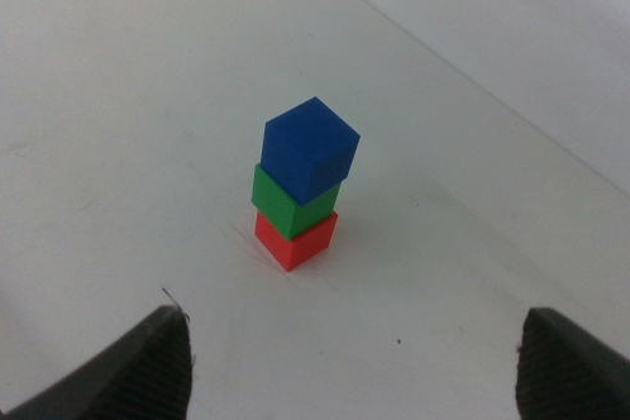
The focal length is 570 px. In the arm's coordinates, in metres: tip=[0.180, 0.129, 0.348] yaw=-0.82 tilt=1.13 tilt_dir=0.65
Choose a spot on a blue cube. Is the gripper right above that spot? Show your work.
Blue cube: at (309, 139)
Where the gripper would land: below the image
Gap right in the image ≈ 0.012 m
Gap up in the image ≈ 0.249 m
Image right, in the arm's axes = (cos(yaw), sin(yaw)) = (cos(-0.82), sin(-0.82)) = (0.682, -0.731)
Image up, in the arm's axes = (-sin(yaw), cos(yaw)) = (0.731, 0.682)
Move = gap right × image right + gap up × image up = 0.012 × (0.682, -0.731) + 0.249 × (0.731, 0.682) = (0.190, 0.161) m
Goal = tip + move = (0.180, 0.129) + (0.190, 0.161) = (0.370, 0.290) m
Distance to move = √(0.190² + 0.161²) = 0.249 m
Lined up (within 0.02 m)? 0.249 ≥ 0.02, so no
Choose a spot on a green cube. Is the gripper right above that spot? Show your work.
Green cube: at (292, 218)
Where the gripper would land: below the image
Gap right in the image ≈ 0.011 m
Gap up in the image ≈ 0.236 m
Image right, in the arm's axes = (cos(yaw), sin(yaw)) = (cos(-0.82), sin(-0.82)) = (0.682, -0.731)
Image up, in the arm's axes = (-sin(yaw), cos(yaw)) = (0.731, 0.682)
Move = gap right × image right + gap up × image up = 0.011 × (0.682, -0.731) + 0.236 × (0.731, 0.682) = (0.180, 0.153) m
Goal = tip + move = (0.180, 0.129) + (0.180, 0.153) = (0.360, 0.282) m
Distance to move = √(0.180² + 0.153²) = 0.236 m
Lined up (within 0.02 m)? 0.236 ≥ 0.02, so no
